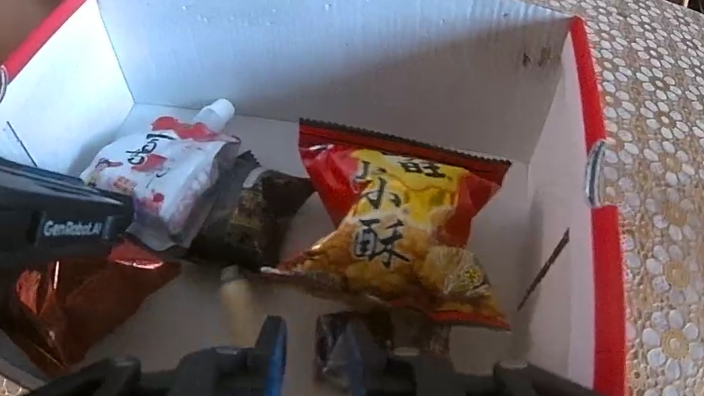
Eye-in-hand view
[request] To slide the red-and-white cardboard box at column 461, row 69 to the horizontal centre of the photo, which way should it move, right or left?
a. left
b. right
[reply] a.
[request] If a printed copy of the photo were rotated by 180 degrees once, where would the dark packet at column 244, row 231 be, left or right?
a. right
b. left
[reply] a.
